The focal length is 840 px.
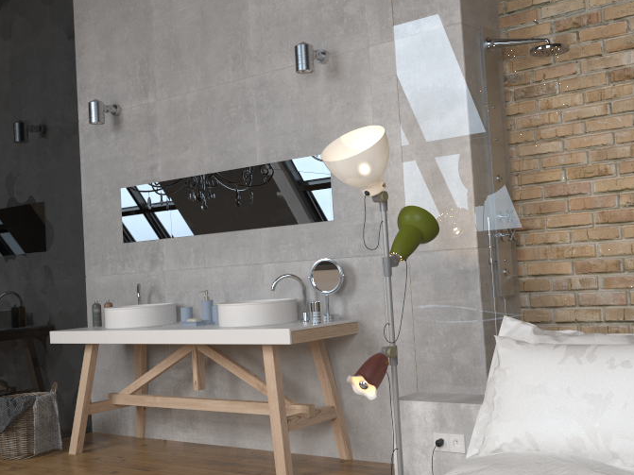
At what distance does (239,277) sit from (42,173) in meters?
1.76

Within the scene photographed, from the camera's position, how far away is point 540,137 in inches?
126

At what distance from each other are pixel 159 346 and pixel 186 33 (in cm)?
205

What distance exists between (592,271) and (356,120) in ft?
6.07

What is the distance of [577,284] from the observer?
3.12 meters

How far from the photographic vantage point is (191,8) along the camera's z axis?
5.39m

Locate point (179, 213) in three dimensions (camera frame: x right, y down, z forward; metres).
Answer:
(-0.89, -0.15, 5.46)

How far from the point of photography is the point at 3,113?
18.7 feet

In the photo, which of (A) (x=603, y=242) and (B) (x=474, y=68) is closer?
(A) (x=603, y=242)

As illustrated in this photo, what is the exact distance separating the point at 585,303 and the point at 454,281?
56 cm

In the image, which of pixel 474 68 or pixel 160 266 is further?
pixel 160 266

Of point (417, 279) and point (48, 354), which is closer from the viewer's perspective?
point (417, 279)

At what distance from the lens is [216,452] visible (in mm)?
5034

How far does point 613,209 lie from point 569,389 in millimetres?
823

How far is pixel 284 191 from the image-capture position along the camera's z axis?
16.0 ft

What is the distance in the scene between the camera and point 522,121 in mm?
3261

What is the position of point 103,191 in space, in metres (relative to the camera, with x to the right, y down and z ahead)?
(-1.50, -0.33, 5.97)

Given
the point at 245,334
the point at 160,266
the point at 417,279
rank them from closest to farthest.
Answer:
the point at 417,279, the point at 245,334, the point at 160,266

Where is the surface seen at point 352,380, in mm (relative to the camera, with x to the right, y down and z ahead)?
(136, 534, 3147)

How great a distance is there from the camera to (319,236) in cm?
473

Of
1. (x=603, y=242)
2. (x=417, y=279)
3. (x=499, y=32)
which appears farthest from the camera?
(x=417, y=279)

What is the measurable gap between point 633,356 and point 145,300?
151 inches

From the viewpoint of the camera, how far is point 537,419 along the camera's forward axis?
256 centimetres
